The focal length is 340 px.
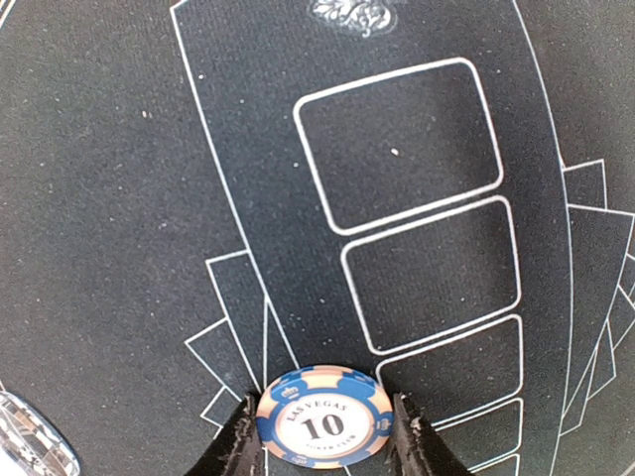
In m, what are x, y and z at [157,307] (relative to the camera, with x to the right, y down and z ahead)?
(-0.045, 0.020, 0.083)

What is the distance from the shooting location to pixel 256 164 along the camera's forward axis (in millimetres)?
75

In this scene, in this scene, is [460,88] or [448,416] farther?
[448,416]

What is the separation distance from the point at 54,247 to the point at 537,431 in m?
0.182

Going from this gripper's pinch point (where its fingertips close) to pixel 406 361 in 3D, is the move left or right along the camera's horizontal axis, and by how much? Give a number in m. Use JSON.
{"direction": "right", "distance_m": 0.022}

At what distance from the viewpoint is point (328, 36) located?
0.223ft

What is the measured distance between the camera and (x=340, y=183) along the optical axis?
0.076 metres

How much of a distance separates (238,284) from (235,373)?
0.028 metres

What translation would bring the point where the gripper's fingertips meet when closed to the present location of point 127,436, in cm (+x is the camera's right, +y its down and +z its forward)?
(-7.5, 2.2, 0.5)

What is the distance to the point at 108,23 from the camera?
6.5cm

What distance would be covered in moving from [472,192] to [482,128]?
16 millimetres

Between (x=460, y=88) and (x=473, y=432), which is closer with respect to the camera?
(x=460, y=88)

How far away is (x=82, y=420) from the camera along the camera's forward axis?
9.6 centimetres

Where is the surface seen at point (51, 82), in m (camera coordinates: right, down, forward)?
(-0.078, -0.044, 0.068)

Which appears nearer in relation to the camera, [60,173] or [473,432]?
[60,173]

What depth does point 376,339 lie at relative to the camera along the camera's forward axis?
86 millimetres

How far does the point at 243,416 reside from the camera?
0.262 ft

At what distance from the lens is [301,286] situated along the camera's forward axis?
8.2 cm

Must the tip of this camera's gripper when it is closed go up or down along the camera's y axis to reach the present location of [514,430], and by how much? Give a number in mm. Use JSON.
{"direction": "down", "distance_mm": 19}

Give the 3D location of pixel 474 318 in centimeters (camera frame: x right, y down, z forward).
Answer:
(4.2, 2.3, 8.5)

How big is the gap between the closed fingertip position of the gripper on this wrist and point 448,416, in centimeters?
4.0

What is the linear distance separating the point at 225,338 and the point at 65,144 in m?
0.071

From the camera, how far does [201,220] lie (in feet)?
0.256

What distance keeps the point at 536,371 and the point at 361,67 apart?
10.6cm

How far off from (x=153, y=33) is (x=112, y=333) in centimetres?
8.6
